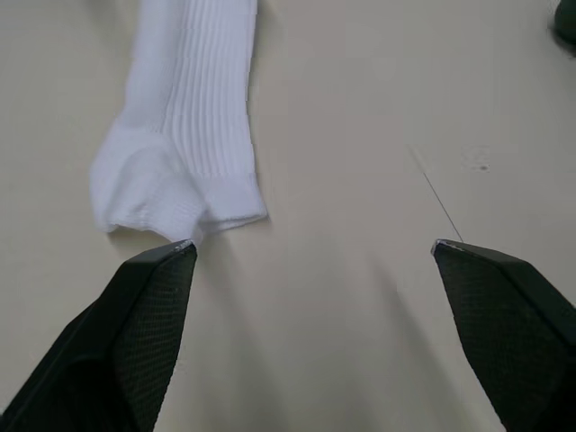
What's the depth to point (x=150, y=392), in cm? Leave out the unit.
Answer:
6.8
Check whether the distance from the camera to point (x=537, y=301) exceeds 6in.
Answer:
nope
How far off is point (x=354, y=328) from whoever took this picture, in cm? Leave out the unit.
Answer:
16.1
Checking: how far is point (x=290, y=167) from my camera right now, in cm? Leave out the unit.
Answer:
18.5
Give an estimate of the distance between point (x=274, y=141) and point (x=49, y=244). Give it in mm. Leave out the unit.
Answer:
113
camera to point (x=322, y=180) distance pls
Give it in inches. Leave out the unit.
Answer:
7.4
